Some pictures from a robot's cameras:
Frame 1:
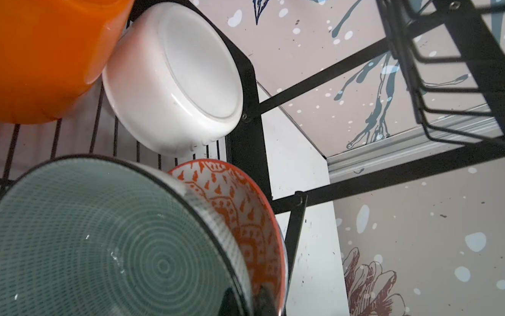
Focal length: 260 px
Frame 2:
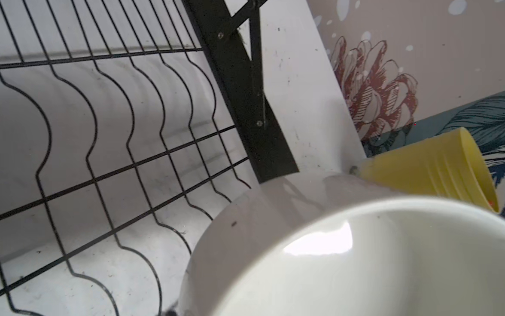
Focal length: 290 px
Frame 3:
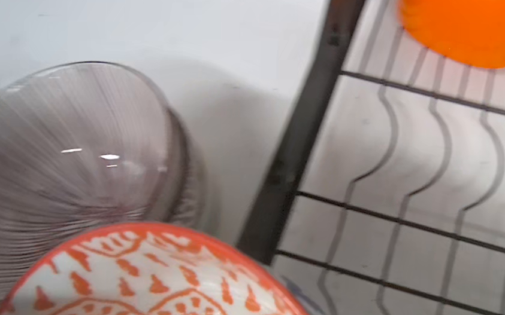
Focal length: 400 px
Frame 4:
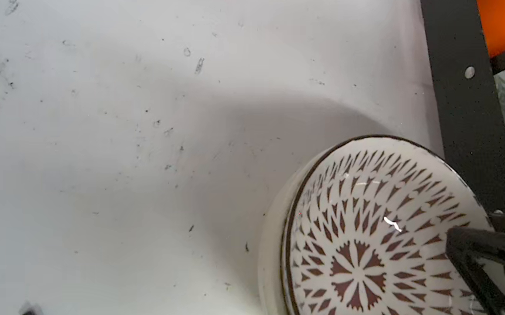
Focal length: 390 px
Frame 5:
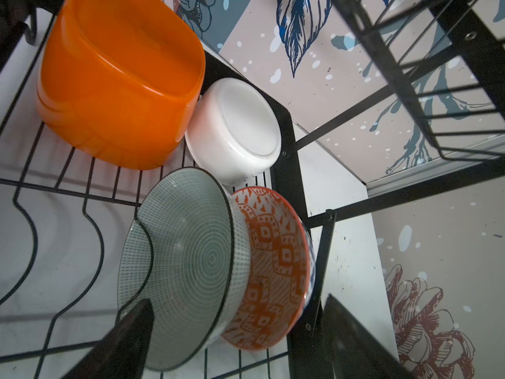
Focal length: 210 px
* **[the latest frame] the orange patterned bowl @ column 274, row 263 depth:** 0.168 m
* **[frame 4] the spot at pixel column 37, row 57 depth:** 0.217 m
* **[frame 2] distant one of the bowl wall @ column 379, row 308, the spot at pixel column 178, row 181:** the spot at pixel column 178, row 181
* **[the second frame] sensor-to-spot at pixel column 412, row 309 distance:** 0.137 m
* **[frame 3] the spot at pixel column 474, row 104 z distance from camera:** 0.255 m
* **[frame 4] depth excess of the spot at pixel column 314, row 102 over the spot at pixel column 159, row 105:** 0.040 m
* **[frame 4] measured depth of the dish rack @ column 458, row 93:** 0.266 m
